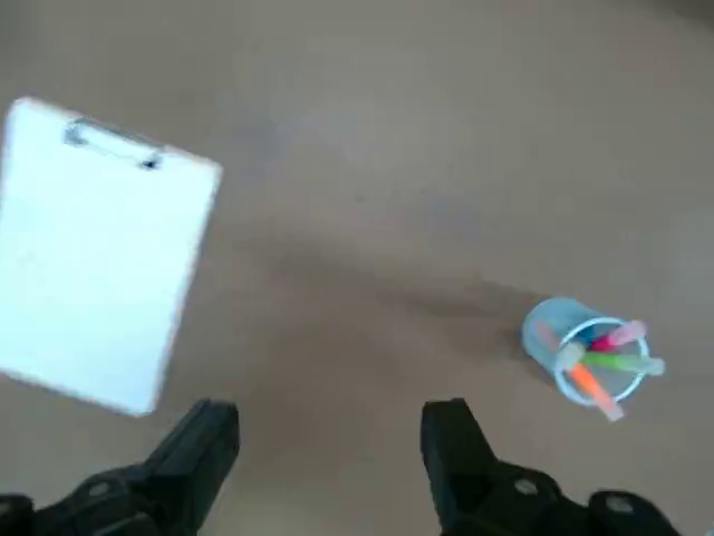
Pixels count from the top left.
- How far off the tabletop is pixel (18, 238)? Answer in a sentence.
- Relative to the tabletop, the height of pixel (18, 238) is 0.0 cm.
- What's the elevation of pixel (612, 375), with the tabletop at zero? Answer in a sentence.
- Relative to the tabletop, the height of pixel (612, 375) is 7.9 cm.
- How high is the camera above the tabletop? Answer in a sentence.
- The camera is 48.2 cm above the tabletop.
